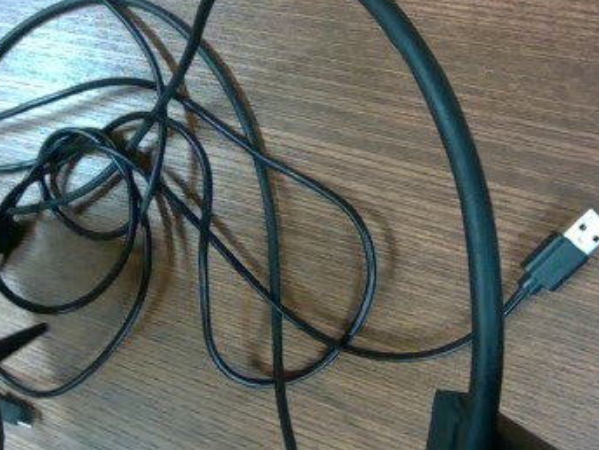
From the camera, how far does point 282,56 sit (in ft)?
0.76

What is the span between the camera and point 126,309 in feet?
0.80

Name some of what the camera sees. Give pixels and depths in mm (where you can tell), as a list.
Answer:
- thin cord (286, 440)
- thicker black cable (450, 124)
- USB plug (570, 241): 204 mm

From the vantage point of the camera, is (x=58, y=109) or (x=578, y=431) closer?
(x=578, y=431)

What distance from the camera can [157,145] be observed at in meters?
0.24

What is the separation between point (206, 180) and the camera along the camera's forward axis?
9.20 inches

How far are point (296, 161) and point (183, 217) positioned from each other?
0.05m

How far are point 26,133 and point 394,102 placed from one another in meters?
0.17

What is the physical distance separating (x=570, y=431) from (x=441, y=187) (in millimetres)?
97

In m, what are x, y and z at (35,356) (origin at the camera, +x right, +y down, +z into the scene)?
(-0.125, 0.063, 0.255)

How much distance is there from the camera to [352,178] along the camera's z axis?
22.6cm

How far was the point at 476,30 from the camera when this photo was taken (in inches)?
8.54

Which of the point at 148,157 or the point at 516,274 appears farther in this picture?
the point at 148,157

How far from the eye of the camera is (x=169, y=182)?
241 millimetres

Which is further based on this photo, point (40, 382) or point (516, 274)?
point (40, 382)

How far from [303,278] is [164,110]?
9.2cm

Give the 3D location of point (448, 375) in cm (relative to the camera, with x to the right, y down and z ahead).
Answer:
(5.5, 5.6, 22.1)

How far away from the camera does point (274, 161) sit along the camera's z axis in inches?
9.01
